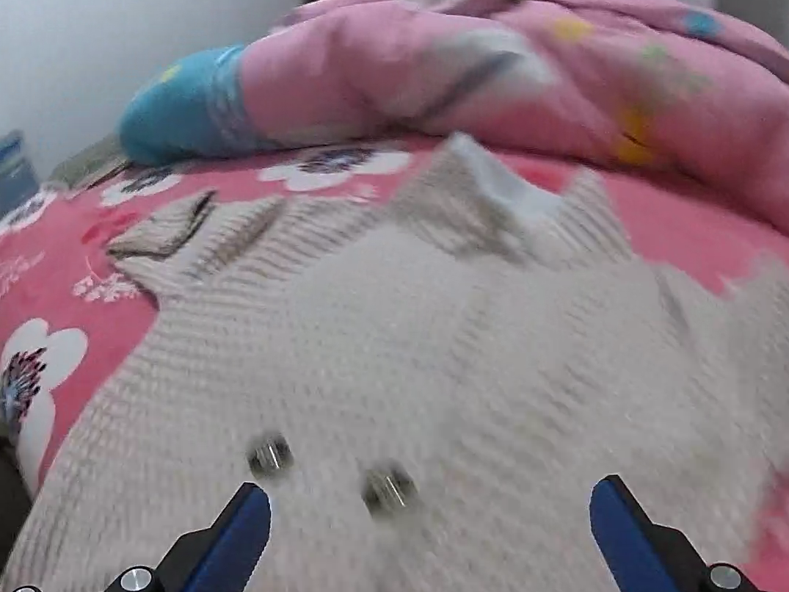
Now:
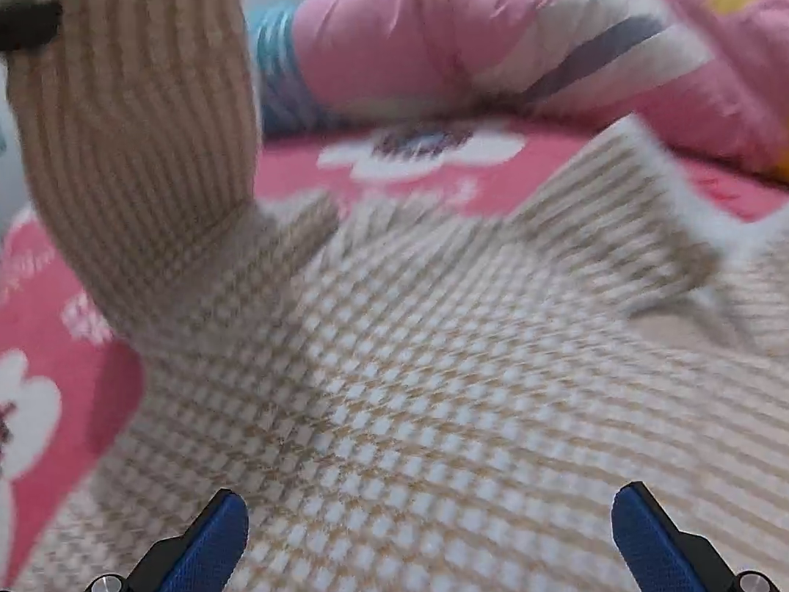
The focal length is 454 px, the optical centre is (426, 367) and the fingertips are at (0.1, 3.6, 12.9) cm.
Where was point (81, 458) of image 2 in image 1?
[104, 371]
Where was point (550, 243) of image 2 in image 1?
[414, 219]
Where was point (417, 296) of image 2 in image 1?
[327, 255]
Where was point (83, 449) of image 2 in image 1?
[106, 365]
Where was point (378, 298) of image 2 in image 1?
[301, 256]
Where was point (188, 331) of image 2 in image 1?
[189, 280]
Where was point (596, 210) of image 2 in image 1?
[441, 195]
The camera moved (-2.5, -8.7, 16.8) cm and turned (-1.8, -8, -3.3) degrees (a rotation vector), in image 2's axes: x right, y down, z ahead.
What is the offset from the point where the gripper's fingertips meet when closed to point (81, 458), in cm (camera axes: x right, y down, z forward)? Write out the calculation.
Same point in image 1: (104, 371)
Lens distortion: too large to triangulate
Depth by eye: about 21.9 cm
Right of the camera: about -21.7 cm
Down from the camera: about 5.7 cm
From the fingertips = (right, down, depth) - fingertips = (-21.7, 5.7, 21.9) - (0.1, 3.6, 12.9) = (-21.8, 2.1, 9.0) cm
Between the fingers? no
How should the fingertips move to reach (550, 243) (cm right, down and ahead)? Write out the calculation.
Same point in image 1: (414, 219)
Lens distortion: too large to triangulate
Depth by eye: about 28.9 cm
Right of the camera: about 8.3 cm
Down from the camera: about -8.3 cm
From the fingertips = (right, down, depth) - fingertips = (8.3, -8.3, 28.9) - (0.1, 3.6, 12.9) = (8.2, -11.9, 16.0) cm
Between the fingers? no
